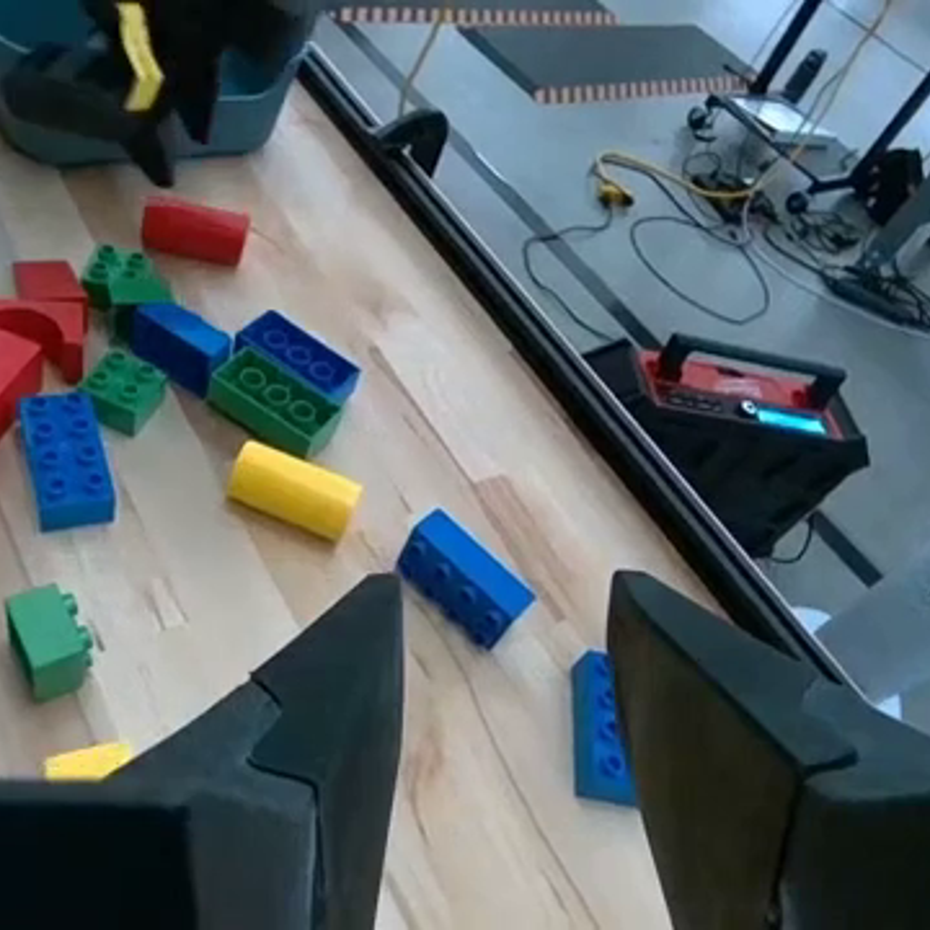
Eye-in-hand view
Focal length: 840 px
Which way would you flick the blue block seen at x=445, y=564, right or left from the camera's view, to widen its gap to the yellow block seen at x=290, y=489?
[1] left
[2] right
[2] right
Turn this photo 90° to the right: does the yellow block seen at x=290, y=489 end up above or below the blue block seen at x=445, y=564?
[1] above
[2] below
[1] above
